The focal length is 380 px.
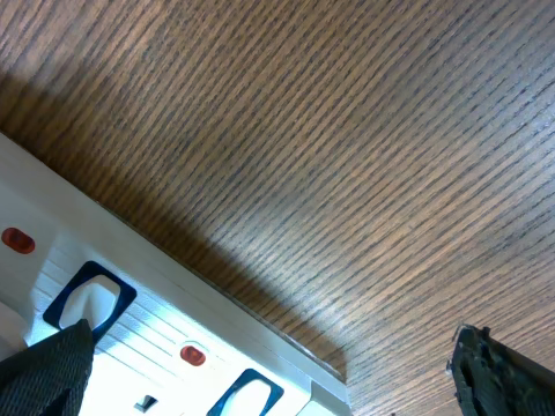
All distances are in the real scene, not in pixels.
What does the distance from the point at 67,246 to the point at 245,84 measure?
0.06 m

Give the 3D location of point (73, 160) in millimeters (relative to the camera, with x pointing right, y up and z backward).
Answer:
(-57, 13, -103)

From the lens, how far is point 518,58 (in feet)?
0.29

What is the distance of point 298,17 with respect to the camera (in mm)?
86

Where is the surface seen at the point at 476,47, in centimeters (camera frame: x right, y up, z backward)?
(4.7, 3.8, -8.8)

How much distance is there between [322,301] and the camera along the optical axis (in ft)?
0.40

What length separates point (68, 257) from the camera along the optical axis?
93 millimetres

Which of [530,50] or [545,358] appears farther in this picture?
[545,358]

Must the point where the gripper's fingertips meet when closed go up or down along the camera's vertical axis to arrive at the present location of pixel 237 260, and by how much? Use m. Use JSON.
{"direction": "up", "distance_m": 0.018}

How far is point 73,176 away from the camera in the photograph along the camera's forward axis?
0.10m

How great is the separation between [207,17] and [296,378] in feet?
0.35

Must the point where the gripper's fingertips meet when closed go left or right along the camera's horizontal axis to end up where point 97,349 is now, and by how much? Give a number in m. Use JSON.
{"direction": "left", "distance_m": 0.048}

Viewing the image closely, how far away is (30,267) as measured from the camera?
0.300 ft

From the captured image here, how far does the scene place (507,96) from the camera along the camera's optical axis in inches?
3.64

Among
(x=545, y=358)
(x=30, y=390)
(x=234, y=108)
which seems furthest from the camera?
(x=545, y=358)

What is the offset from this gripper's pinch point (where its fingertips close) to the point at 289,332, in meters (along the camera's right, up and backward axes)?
(0.005, -0.008, -0.034)

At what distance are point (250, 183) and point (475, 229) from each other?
0.219 ft

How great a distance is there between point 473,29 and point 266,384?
11.0 centimetres

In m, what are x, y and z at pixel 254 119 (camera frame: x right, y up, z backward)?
(-0.006, 0.023, -0.097)

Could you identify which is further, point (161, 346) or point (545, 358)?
point (545, 358)

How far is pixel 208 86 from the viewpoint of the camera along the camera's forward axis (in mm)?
93

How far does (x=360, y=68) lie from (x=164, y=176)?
5.9 cm

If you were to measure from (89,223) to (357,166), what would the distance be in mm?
73

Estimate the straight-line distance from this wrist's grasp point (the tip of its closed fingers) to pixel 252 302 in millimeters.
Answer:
30

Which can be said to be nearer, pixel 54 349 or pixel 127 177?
pixel 54 349

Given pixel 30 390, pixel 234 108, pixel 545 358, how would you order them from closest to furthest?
pixel 30 390
pixel 234 108
pixel 545 358

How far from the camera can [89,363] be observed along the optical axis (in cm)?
9.4
